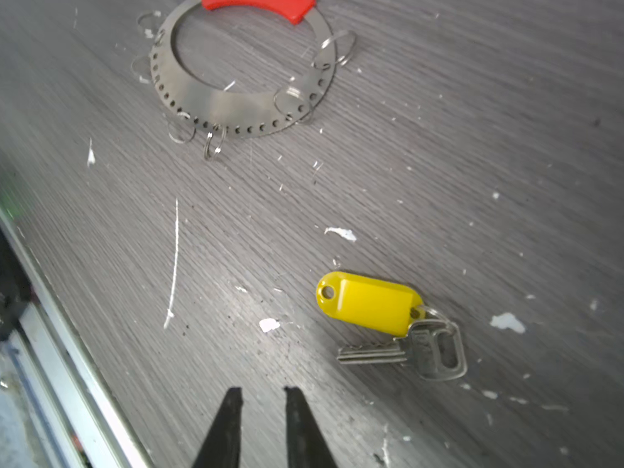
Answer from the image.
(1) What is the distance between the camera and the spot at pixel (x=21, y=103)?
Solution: 22.8 centimeters
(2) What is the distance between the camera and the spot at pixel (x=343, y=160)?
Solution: 15.1 centimeters
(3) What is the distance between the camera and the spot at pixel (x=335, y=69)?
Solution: 15.8 centimeters
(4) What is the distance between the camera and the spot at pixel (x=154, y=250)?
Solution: 17.4 centimeters
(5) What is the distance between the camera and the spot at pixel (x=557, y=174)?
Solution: 13.2 centimeters
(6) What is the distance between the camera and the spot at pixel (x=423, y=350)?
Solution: 13.4 centimeters
